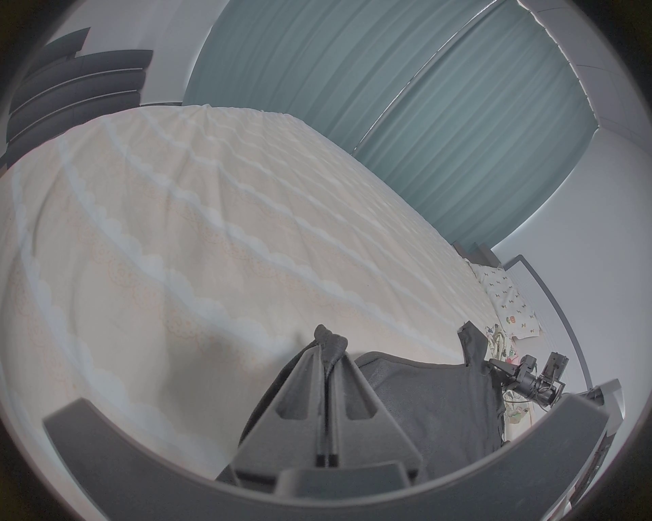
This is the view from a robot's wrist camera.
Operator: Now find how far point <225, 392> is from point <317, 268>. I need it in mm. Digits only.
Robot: 138
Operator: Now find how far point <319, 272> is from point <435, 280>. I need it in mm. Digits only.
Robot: 370
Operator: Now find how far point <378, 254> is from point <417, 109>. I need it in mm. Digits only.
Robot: 1317
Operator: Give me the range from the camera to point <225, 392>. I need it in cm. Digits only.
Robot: 7.8
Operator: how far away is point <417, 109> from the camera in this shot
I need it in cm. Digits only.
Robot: 89.4
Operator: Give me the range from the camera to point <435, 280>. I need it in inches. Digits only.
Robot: 16.2
